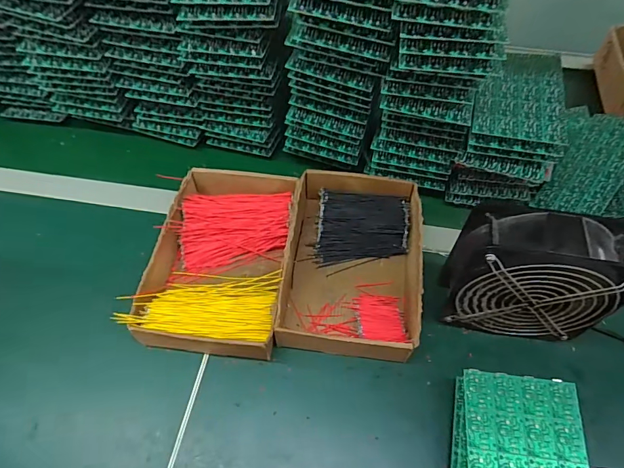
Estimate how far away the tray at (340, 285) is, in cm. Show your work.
Edges: (348, 173), (348, 356)
Physical size ~ 21.8 cm
Apparent size = 356 - 173 = 183 px
Focal length ~ 400 px
Distance = focal length * physical size / apparent size = 400 * 21.8 / 183 = 47.7 cm
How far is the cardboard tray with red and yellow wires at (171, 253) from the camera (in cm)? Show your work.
Edges: (227, 170), (199, 353)
Physical size ~ 21.8 cm
Apparent size = sqrt((227 - 199)**2 + (353 - 170)**2) = 185 px
Distance = focal length * physical size / apparent size = 400 * 21.8 / 185 = 47.1 cm
